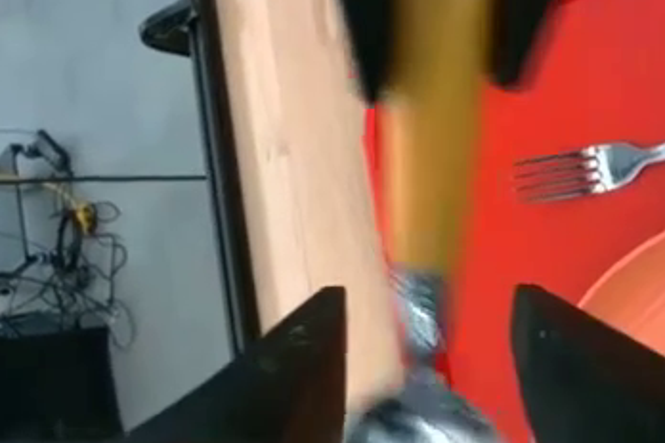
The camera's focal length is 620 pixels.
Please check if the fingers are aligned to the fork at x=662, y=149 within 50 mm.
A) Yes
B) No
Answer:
B
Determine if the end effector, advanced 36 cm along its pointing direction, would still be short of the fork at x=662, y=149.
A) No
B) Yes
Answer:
A
